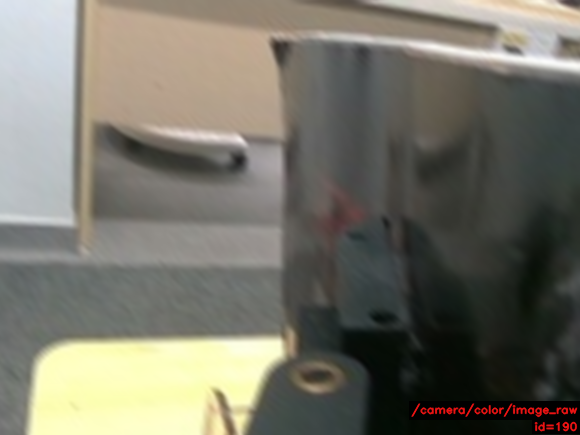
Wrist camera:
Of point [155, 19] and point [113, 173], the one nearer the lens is point [155, 19].
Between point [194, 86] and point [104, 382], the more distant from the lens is point [194, 86].
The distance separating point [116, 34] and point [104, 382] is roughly 3.6 feet.
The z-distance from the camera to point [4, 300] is 4.6 feet.
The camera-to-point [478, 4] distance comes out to 4.9 feet.
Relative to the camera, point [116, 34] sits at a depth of 4.6 feet.
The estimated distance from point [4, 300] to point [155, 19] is 2.2 feet.
